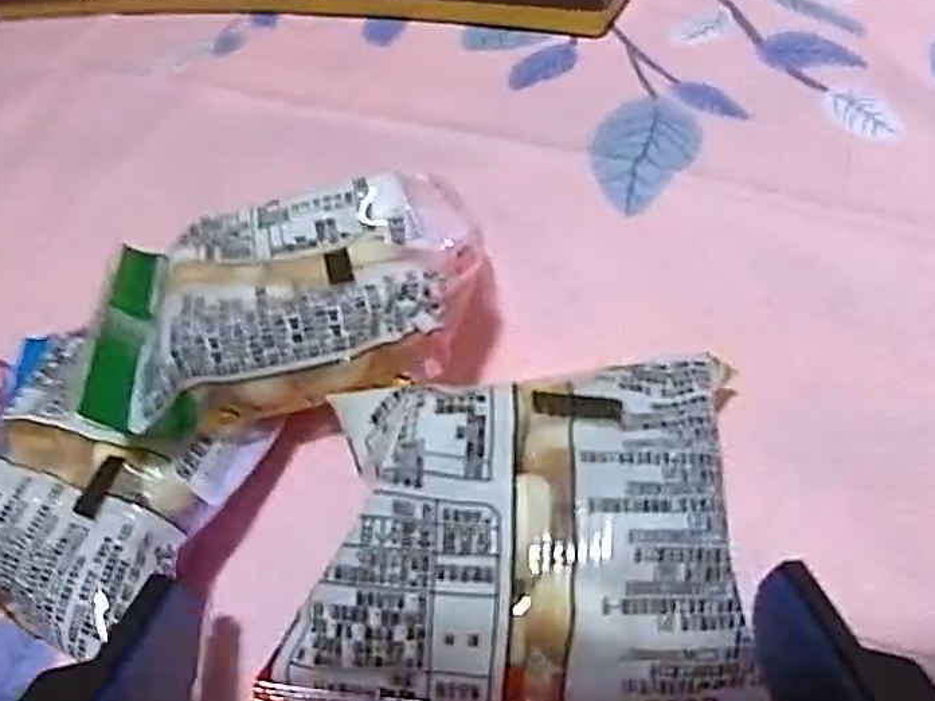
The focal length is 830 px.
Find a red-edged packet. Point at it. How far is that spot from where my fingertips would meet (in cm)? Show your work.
Where the fingertips would meet: at (485, 591), depth ≈ 12.9 cm
Red-edged packet: at (528, 603), depth ≈ 10.3 cm
Ahead = object depth − fingertip depth = 10.3 − 12.9 = -2.6 cm
Right of the fingertips ≈ 0.5 cm
Down from the fingertips ≈ -0.6 cm
Straight-line distance = √(ahead² + right² + down²) = √((-2.6)² + 0.5² + (-0.6)²) = 2.7 cm
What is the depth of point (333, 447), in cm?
14.8
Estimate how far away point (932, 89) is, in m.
0.193
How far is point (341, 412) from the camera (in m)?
0.136
